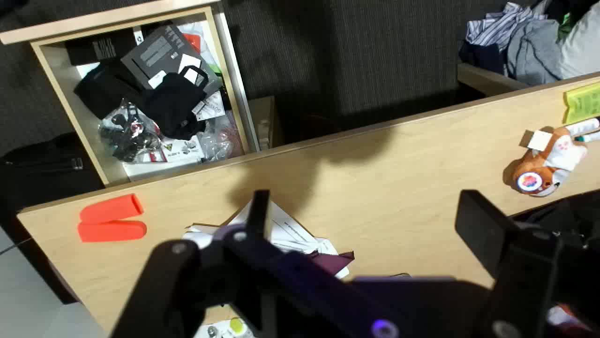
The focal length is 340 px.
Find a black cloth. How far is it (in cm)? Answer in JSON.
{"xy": [482, 57], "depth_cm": 119.3}
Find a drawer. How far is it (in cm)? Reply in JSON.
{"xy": [63, 74], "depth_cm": 67.2}
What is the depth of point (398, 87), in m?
1.32
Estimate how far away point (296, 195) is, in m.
0.65
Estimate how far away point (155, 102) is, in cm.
66.1
